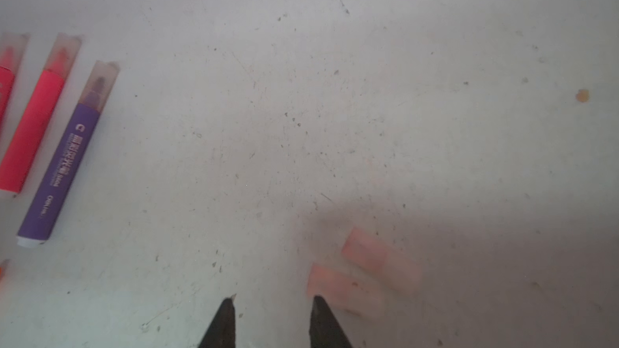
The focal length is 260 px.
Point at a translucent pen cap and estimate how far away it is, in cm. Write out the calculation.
Location: (100, 81)
Opposite edges: (90, 106), (109, 63)
Apparent size = √((109 − 90)² + (106 − 63)²) = 47 px
True size ≈ 3.7 cm
Distance = focal length × true size / apparent size = 260 × 3.7 / 47 = 20.5 cm
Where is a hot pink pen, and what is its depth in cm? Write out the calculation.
Location: (8, 182)
Opposite edges: (1, 197), (72, 37)
Apparent size = √((72 − 1)² + (197 − 37)²) = 175 px
True size ≈ 14.2 cm
Distance = focal length × true size / apparent size = 260 × 14.2 / 175 = 21.1 cm
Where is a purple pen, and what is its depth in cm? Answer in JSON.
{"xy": [35, 231], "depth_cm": 18.1}
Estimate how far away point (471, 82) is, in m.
0.166
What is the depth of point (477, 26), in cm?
17.7
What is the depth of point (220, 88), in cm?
20.1
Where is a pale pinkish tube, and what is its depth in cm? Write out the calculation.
Location: (374, 255)
Opposite edges: (374, 276), (392, 247)
Apparent size = √((392 − 374)² + (276 − 247)²) = 34 px
True size ≈ 1.8 cm
Distance = focal length × true size / apparent size = 260 × 1.8 / 34 = 13.8 cm
